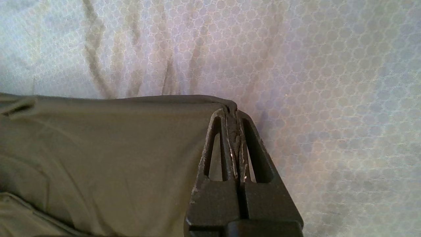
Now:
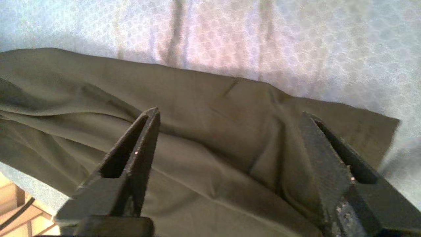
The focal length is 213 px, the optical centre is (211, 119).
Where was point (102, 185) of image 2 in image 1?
on the gripper
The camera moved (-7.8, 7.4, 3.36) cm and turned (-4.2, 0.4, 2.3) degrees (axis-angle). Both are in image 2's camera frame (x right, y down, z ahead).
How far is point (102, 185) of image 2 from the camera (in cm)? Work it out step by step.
Same point in image 1: it moves with the camera, so can't triangulate
Estimated depth ≈ 6.8 cm
